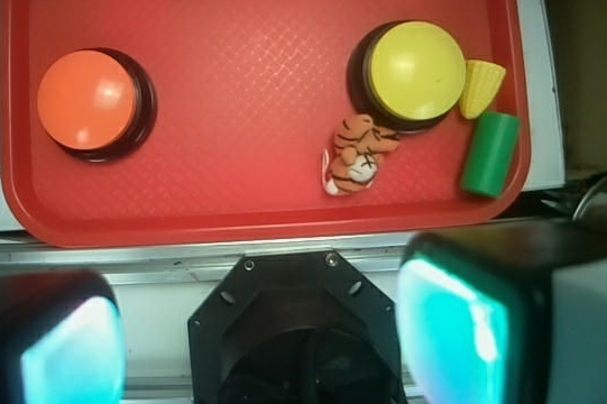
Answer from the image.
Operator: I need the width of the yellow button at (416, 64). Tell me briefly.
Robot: The estimated width of the yellow button at (416, 64) is 2.8 in.
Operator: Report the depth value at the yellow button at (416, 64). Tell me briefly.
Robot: The yellow button at (416, 64) has a depth from the camera of 10.3 in.
